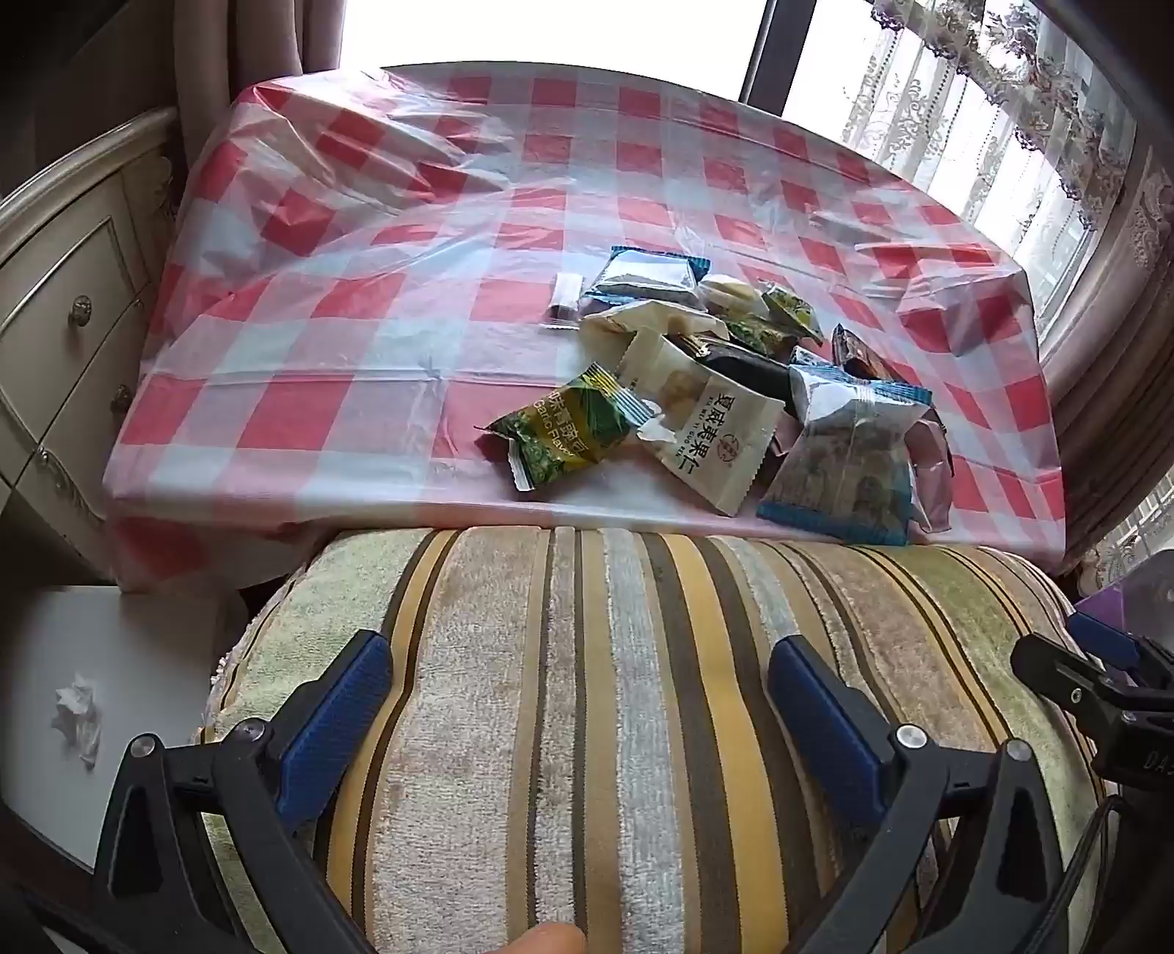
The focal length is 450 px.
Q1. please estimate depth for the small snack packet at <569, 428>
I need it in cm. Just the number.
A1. 20.1

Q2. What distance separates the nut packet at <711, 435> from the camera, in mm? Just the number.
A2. 201

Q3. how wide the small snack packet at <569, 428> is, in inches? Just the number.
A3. 1.5

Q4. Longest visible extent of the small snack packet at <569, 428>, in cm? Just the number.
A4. 6.4

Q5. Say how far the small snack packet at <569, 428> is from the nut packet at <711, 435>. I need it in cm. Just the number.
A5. 6.5

